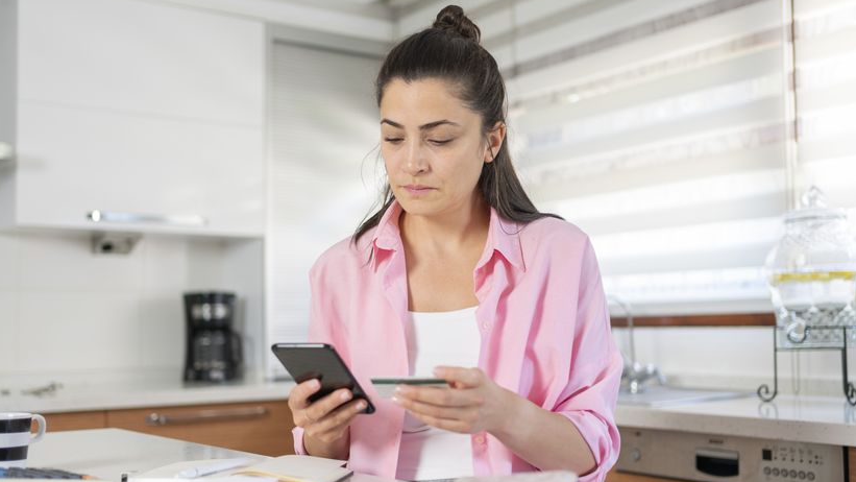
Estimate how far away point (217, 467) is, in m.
1.23
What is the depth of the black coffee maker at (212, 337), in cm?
348.2
